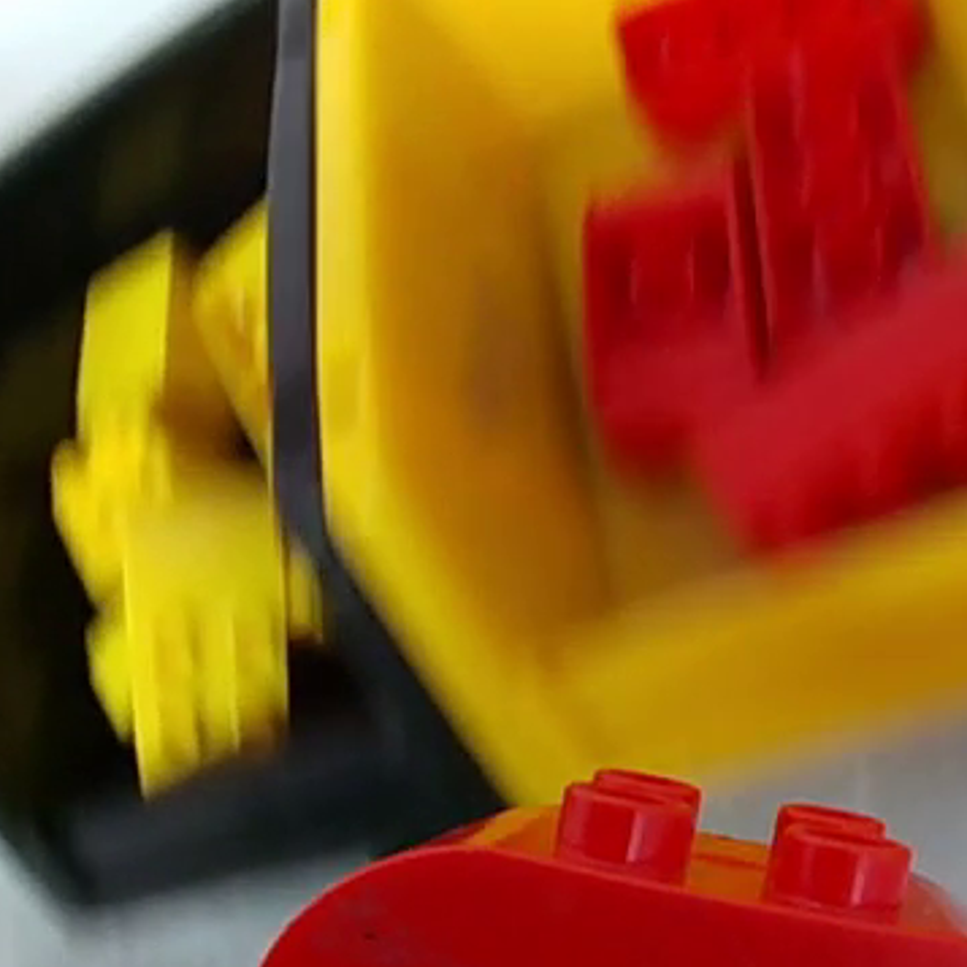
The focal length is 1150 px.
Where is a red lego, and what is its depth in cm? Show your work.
Pixel: (938, 391)
Endpoints: (846, 326), (930, 494)
Span in the image = √((930 - 846)² + (494 - 326)²) = 188 px
Actual span ≈ 3.0 cm
Distance from the camera = focal length · actual span / span in the image = 1150 · 3.0 / 188 = 18.4 cm
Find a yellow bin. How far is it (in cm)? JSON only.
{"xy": [719, 635], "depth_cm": 16.2}
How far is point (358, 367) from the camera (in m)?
0.158
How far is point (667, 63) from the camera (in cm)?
22.8
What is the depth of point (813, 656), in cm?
16.2
